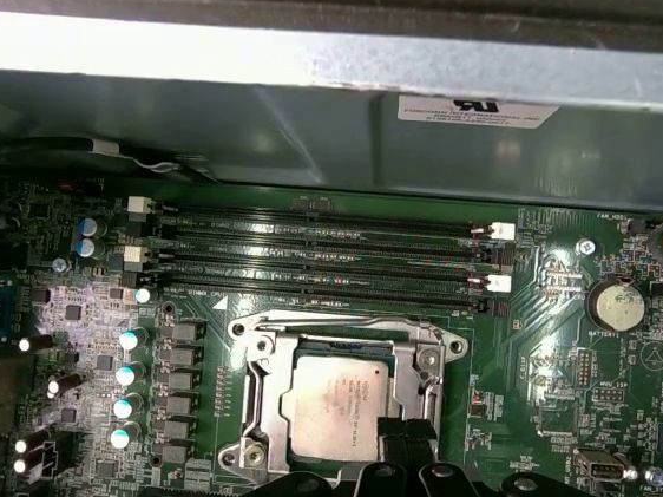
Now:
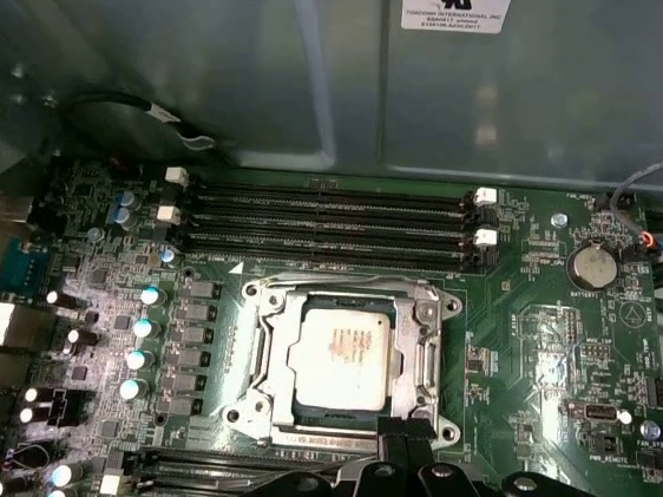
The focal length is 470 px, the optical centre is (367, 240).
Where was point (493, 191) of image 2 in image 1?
[511, 226]
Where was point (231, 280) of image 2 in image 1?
[216, 316]
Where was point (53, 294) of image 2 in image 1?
[26, 341]
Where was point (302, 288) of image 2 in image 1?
[293, 331]
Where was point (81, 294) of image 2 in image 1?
[57, 331]
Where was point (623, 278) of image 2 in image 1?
[650, 315]
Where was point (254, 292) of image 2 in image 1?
[241, 330]
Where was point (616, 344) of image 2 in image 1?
[632, 387]
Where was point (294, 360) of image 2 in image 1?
[287, 409]
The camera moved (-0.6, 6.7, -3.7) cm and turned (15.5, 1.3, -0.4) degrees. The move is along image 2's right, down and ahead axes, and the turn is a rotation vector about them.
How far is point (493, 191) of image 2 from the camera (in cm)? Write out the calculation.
Match in image 1: (511, 226)
Lens distortion: small
Corrected for the turn = (511, 226) rotated by (-15.5, -1.3, 0.4) degrees = (503, 356)
Parallax in y = 356 - 191 = 165 px
Pixels from centre = 356 - 240 = 116 px
Depth = (focal length * move down - pixels from centre * move ahead) / parallax = (470 * 6.7 - 116 * (-3.7)) / 165 = (3149 - (-429.2)) / 165 = 3578.2 / 165 = 21.7 cm
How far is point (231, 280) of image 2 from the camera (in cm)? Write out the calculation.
Match in image 1: (216, 316)
Lens distortion: small
Corrected for the turn = (216, 316) rotated by (-15.5, -1.3, 0.4) degrees = (189, 456)
Parallax in y = 456 - 280 = 176 px
Pixels from centre = 456 - 240 = 216 px
Depth = (focal length * move down - pixels from centre * move ahead) / parallax = (470 * 6.7 - 216 * (-3.7)) / 176 = (3149 - (-799.2)) / 176 = 3948.2 / 176 = 22.4 cm
